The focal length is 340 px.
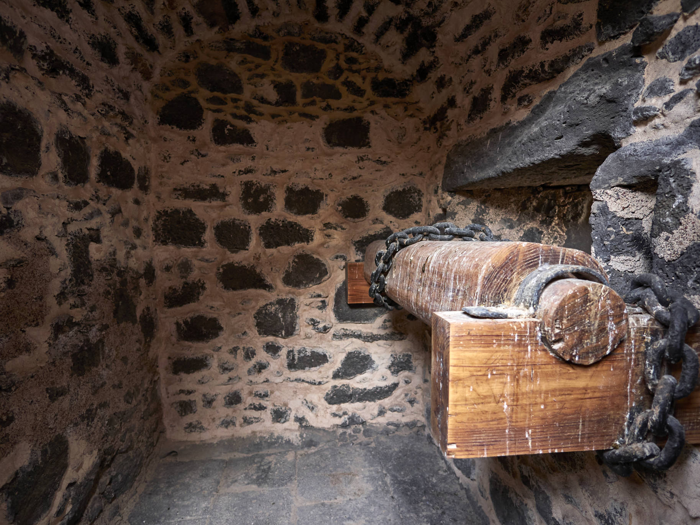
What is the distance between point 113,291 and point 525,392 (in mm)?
1668

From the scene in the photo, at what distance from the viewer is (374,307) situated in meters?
2.05

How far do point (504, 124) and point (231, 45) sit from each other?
1.42m

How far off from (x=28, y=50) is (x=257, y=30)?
965 mm

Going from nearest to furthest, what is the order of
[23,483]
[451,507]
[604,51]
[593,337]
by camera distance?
[593,337] → [604,51] → [23,483] → [451,507]

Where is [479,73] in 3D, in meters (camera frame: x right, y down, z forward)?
(0.53, -0.78, 1.40)

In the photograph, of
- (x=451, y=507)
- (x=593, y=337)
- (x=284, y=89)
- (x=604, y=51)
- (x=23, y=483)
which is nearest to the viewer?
(x=593, y=337)

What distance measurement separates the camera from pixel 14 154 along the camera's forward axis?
1055mm

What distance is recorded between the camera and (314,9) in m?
1.66

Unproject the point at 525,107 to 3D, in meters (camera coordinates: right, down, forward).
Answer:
(0.58, -0.51, 1.12)

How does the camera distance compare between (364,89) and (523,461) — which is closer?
(523,461)

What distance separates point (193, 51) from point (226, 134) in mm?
411

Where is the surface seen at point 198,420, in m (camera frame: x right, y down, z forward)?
(-0.87, 0.91, 1.96)

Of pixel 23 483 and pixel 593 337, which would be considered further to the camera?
pixel 23 483

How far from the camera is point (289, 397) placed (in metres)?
2.01

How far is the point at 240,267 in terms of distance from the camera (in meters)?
1.95

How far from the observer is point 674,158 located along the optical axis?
0.64 metres

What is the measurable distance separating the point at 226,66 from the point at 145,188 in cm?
78

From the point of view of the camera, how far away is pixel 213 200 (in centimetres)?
191

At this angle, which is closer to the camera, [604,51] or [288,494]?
[604,51]

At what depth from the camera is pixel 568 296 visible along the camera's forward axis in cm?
45

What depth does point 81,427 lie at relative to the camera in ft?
4.24

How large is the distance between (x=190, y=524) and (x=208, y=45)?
89.3 inches
